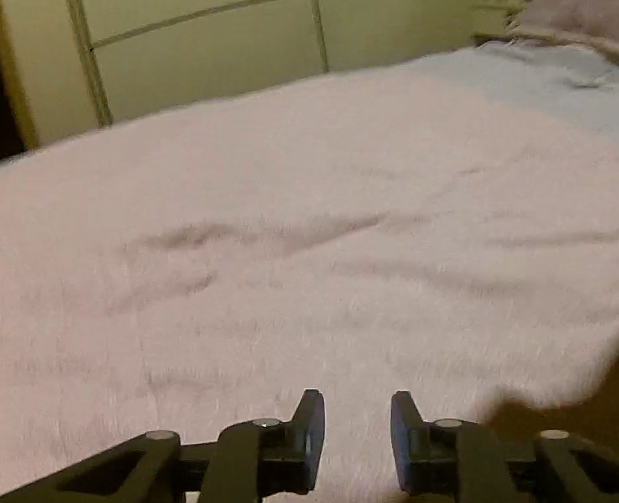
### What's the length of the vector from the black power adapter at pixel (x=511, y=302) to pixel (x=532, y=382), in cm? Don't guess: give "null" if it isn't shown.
null

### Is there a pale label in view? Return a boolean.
False

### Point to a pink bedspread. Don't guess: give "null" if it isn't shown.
(x=302, y=230)

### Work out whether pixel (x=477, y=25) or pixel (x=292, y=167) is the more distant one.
Pixel (x=477, y=25).

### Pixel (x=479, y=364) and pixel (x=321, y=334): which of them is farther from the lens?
Pixel (x=321, y=334).

